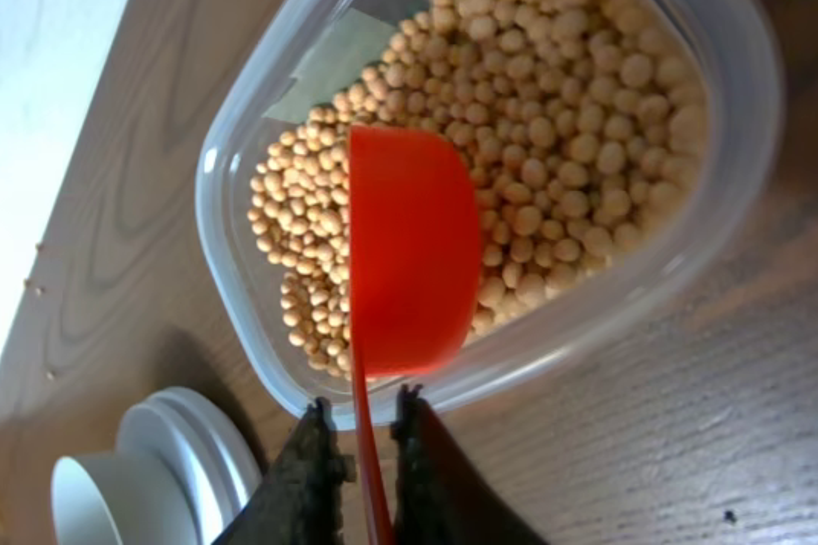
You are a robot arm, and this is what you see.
TCP to the scoop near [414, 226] along tool axis:
1.3 in.
claw alignment to the scoop:
Right: 0.6 in and up: 1.3 in.
